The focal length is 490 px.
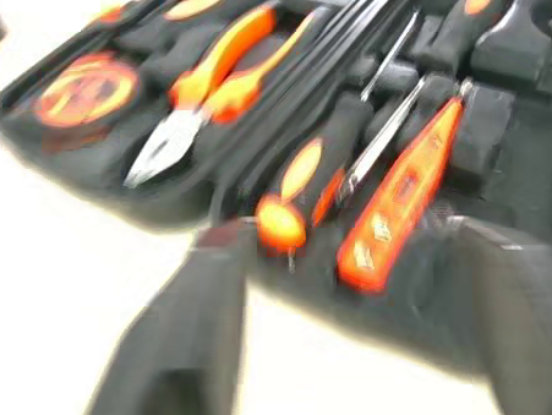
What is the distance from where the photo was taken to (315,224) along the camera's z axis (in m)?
0.190

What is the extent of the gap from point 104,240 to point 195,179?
5.6 centimetres

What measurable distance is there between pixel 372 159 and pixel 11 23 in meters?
0.320

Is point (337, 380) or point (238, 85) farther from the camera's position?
point (238, 85)

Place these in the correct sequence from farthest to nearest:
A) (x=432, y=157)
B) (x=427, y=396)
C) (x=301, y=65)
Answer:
(x=301, y=65) → (x=432, y=157) → (x=427, y=396)

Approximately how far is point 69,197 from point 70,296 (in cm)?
6.0

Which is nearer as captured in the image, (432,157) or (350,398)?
(350,398)

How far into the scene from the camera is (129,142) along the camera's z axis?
225 mm

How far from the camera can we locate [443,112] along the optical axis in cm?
21.1

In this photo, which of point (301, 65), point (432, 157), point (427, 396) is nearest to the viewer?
point (427, 396)

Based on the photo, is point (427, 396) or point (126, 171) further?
point (126, 171)

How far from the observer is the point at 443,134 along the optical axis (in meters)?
0.202

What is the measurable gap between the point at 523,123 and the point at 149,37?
204mm

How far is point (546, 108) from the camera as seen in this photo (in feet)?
0.727

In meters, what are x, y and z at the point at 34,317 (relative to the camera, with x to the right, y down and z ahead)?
(-0.096, 0.044, 0.201)

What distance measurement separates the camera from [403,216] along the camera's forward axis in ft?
0.583

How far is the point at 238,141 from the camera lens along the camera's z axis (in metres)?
0.211

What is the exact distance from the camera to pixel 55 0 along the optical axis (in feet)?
1.296

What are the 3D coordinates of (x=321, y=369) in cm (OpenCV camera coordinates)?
(1.6, 5.6, 16.7)

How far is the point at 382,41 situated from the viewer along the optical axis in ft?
0.851

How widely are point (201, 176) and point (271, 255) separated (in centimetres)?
4.5

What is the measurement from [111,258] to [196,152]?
5.9 cm

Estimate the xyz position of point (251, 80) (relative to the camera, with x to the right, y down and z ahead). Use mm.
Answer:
(-12, -62, 237)
